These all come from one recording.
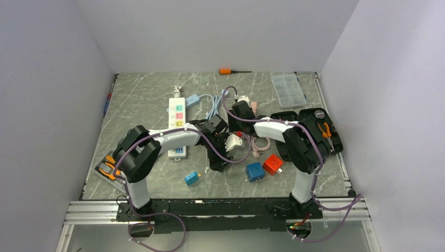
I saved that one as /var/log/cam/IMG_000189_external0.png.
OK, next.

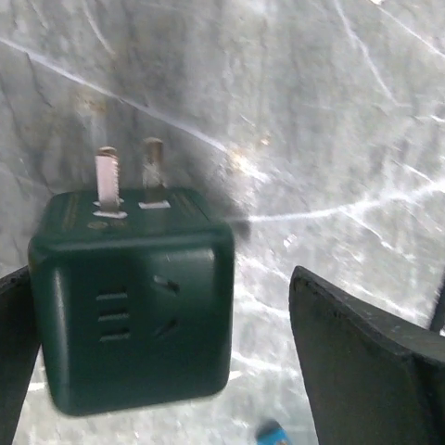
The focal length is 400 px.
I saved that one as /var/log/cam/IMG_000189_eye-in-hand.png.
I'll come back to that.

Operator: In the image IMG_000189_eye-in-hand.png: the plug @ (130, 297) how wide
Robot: 54 millimeters
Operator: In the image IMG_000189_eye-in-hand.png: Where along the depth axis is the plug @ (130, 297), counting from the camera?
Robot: 107 millimeters
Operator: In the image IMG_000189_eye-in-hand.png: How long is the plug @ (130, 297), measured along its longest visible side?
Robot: 88 millimeters
